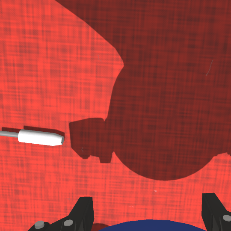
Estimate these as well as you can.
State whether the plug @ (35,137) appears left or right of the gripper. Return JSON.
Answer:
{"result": "left"}
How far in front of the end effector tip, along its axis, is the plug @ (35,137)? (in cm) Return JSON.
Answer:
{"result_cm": 4.5}
